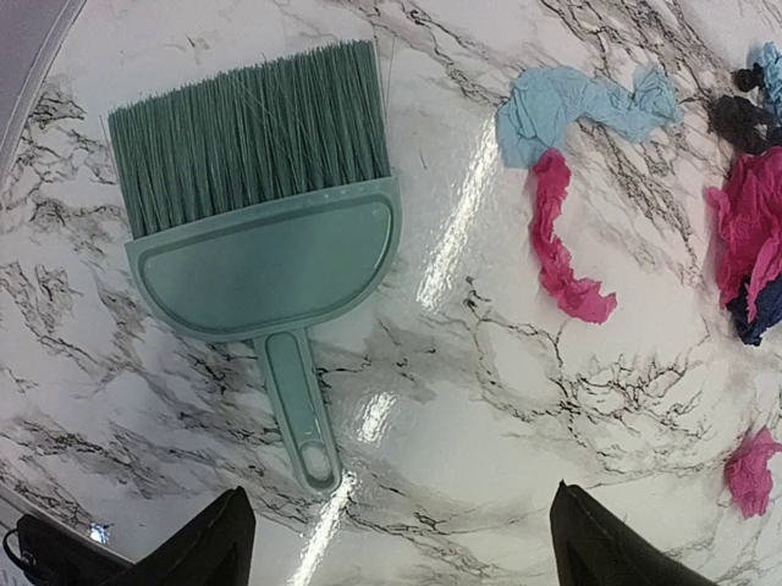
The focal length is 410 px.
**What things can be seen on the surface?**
A hand brush and crumpled pieces of colored paper

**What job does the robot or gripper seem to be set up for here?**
It looks set up to sweep or clear scraps of crumpled paper off a table.

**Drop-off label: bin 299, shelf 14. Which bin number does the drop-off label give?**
Bin 299

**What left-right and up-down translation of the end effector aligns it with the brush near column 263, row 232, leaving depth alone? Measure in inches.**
left by 2.2 inches, then up by 1.8 inches

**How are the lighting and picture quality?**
The scene is bright with shiny reflections on the surface, and the image is a bit grainy but clear enough to make things out.

